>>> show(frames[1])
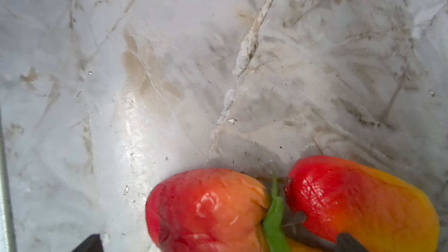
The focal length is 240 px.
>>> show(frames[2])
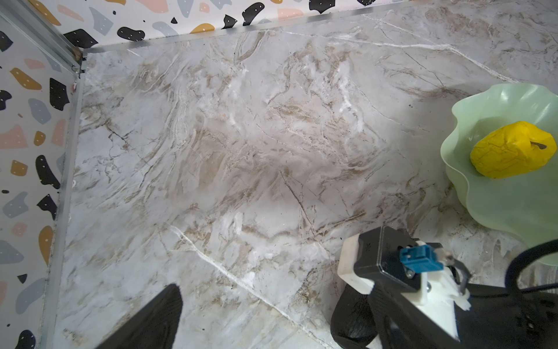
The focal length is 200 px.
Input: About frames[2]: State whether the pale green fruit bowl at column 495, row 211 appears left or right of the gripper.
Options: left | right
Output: right
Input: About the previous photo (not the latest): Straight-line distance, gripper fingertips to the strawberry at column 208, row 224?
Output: 13 millimetres.
